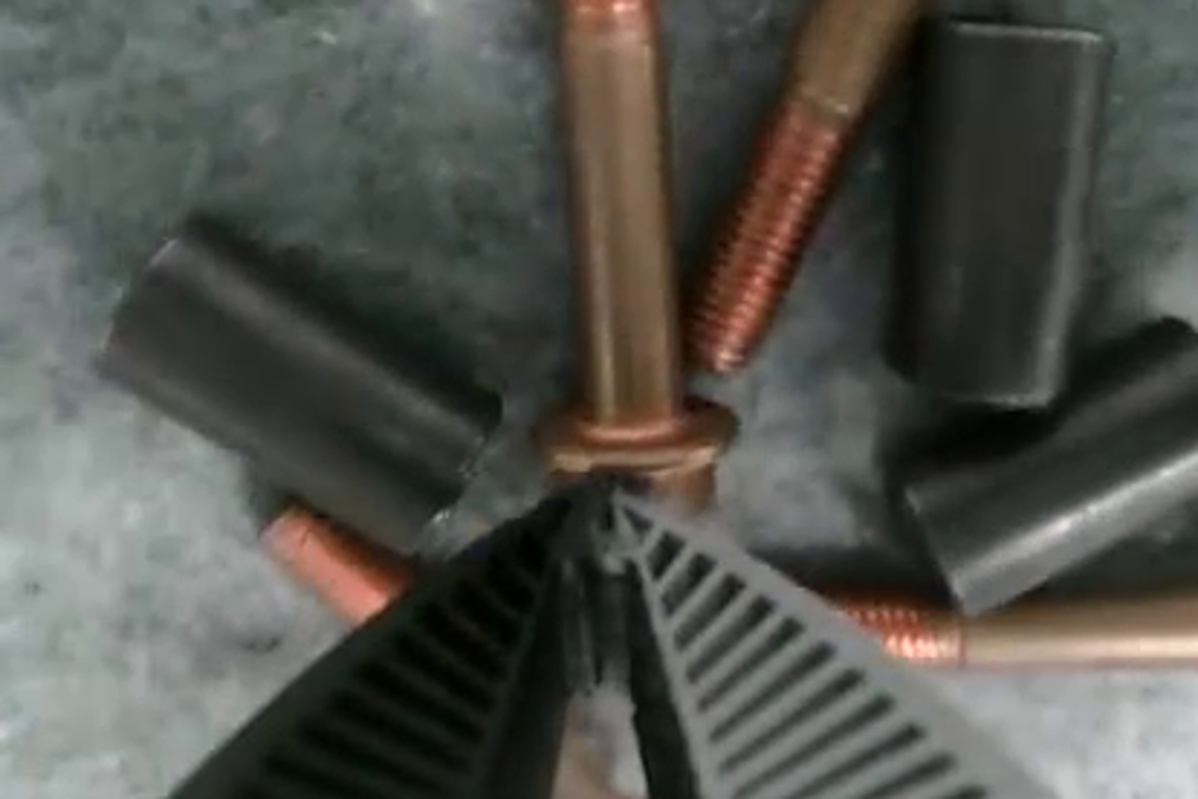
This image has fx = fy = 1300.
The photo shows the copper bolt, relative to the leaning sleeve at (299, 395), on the right.
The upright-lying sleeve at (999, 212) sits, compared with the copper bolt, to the right in the photo.
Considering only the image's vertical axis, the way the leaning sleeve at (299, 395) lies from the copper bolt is down.
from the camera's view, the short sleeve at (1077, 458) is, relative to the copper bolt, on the right.
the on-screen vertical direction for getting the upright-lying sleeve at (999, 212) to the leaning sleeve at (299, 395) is down
